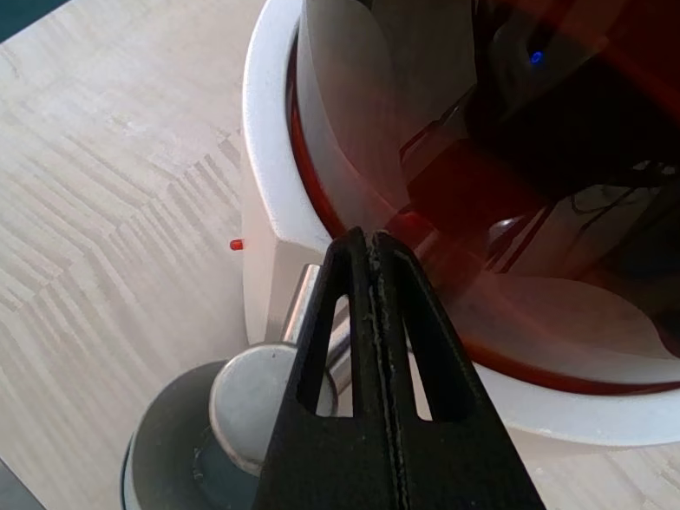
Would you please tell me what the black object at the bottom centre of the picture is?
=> A gripper's fingers.
Depth of the point at pixel (x=167, y=444) from the viewer (cm)?
=> 20.7 cm
distance from camera to the point at pixel (x=245, y=402) (cm)?
=> 10.4 cm
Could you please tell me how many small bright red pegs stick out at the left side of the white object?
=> Just one.
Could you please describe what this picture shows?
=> A black gripper reaches over a pale, wood-patterned surface, beside a rounded white object with a glossy dark red top and a metal cylindrical part.
Checking: how far is the spot at pixel (x=219, y=224) from my camera right now (cm)?
=> 40.2 cm
